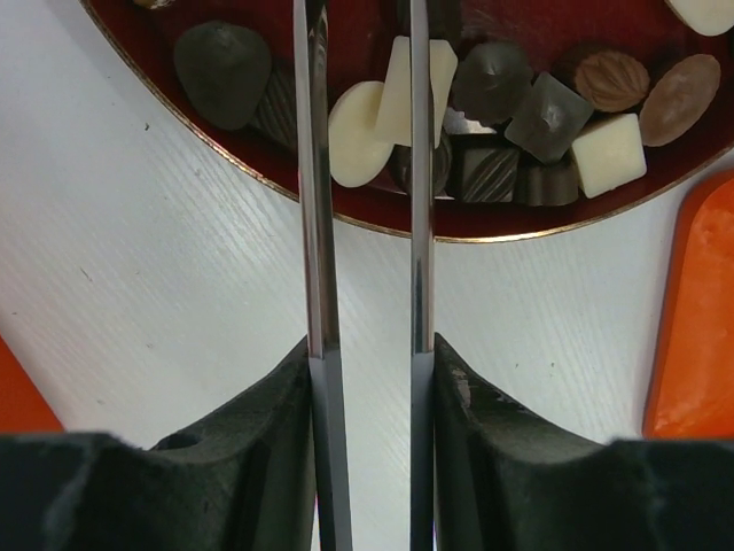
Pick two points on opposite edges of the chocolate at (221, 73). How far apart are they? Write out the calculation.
Actual size ≈ 3.0 cm
Edges: (173, 53), (262, 90)
Apparent size = √((262 − 173)² + (90 − 53)²) = 96 px
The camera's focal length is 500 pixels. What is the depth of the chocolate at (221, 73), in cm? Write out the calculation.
Depth = focal length × actual size ÷ apparent size = 500 × 3.0 ÷ 96 = 15.6 cm
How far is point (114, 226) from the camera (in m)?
0.208
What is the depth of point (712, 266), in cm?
24.7
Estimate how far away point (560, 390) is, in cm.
27.8
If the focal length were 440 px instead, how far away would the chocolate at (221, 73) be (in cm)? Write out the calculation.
Depth = focal length × actual size ÷ apparent size = 440 × 3.0 ÷ 96 = 13.8 cm
